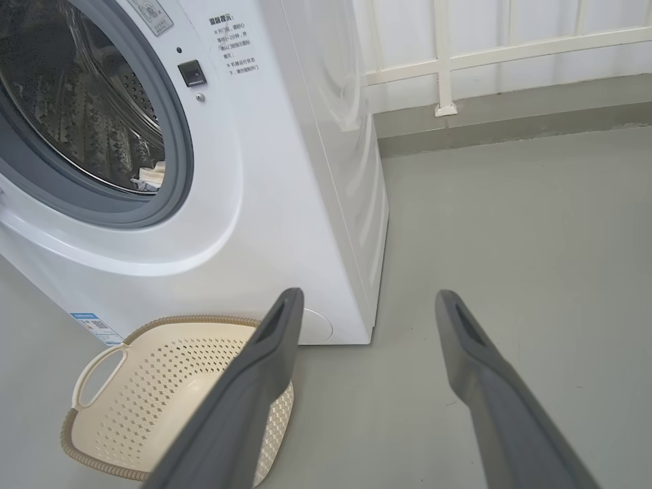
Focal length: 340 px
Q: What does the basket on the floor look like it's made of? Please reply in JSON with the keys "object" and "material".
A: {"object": "basket", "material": "plastic"}
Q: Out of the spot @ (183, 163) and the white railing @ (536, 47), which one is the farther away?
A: white railing
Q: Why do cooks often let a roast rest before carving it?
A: Resting helps the meat hold on to its juices when it is sliced.
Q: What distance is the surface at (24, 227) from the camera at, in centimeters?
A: 52.6
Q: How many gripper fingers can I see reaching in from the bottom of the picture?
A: Two gripper fingers are visible.
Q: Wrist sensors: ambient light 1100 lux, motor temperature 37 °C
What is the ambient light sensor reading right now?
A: The ambient light sensor reads 1100 lux.
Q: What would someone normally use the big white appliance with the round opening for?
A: It is normally used for washing clothes and other laundry.
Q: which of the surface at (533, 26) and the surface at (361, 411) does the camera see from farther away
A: surface at (533, 26)
